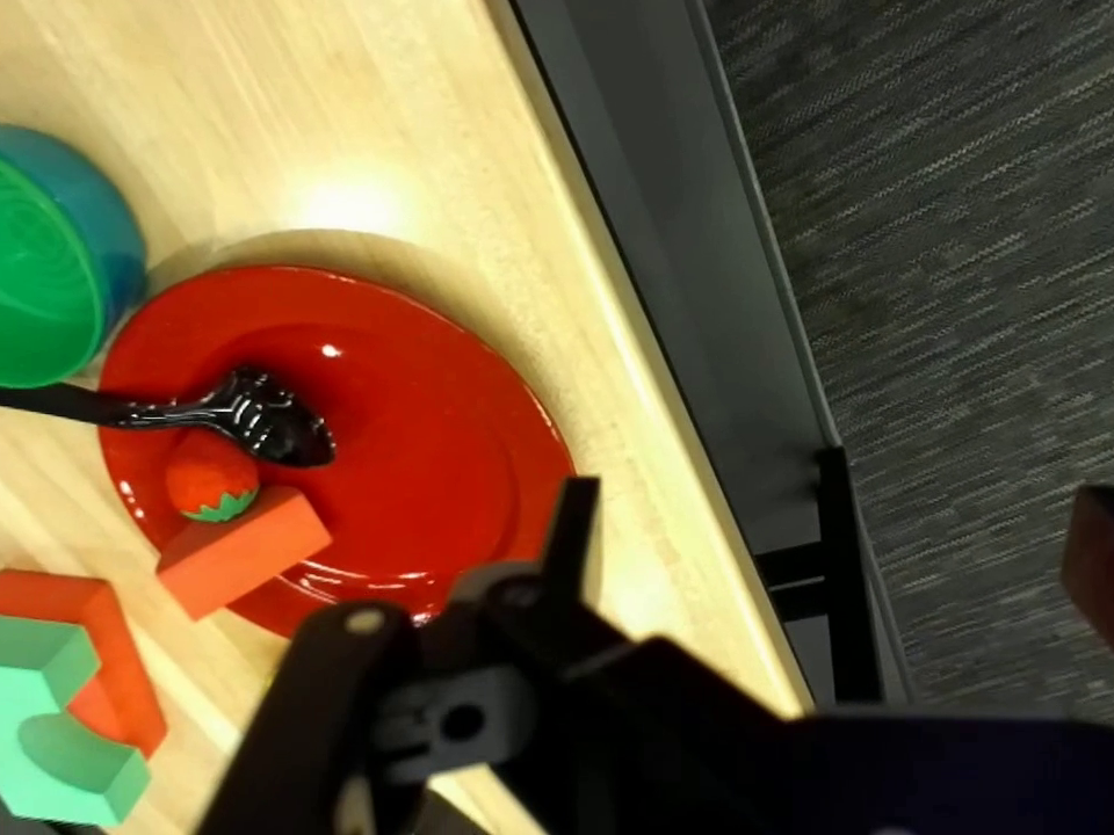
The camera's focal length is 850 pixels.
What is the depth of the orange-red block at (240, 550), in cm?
45.5
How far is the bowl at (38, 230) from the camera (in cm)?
39.1
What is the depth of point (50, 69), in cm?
36.8
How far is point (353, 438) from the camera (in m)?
0.449
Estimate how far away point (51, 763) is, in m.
0.541
